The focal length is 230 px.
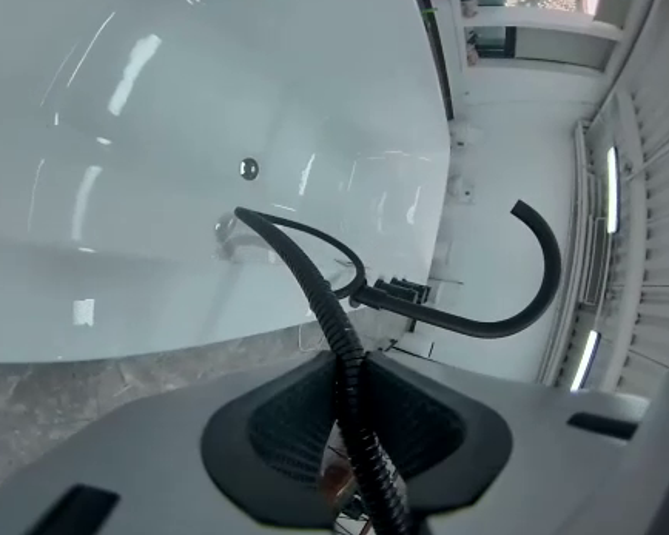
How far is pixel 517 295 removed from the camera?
316.3 centimetres

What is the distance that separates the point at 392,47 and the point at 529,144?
165.93 inches

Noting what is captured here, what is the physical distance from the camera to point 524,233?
3.06m

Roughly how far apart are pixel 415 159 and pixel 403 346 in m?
3.16

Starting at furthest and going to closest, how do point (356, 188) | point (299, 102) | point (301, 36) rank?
1. point (356, 188)
2. point (299, 102)
3. point (301, 36)

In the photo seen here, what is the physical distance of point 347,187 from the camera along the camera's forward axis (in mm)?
1030

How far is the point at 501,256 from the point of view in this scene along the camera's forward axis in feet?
10.76

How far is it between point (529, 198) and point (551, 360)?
8.515 ft

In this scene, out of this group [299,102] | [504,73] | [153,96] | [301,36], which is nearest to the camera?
[153,96]

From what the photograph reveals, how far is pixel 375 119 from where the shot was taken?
2.575 ft

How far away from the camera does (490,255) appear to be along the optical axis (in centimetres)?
336.5

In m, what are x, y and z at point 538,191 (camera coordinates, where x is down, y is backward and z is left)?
(-1.153, -2.896, -3.330)

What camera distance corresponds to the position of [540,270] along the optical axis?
2.96 m

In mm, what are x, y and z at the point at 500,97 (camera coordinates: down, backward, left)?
(-2698, -2666, -2689)

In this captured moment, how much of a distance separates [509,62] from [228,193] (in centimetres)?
408.5

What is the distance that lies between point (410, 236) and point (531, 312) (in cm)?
78.0

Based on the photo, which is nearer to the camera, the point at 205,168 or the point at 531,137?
the point at 205,168

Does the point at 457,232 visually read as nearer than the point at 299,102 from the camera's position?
No

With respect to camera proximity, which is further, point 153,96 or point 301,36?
point 301,36

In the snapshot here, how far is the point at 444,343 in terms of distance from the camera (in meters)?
3.74

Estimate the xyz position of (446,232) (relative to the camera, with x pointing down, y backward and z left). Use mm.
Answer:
(-587, -3727, -1925)

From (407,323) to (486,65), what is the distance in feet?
13.87

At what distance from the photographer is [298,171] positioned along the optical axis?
79.4 centimetres
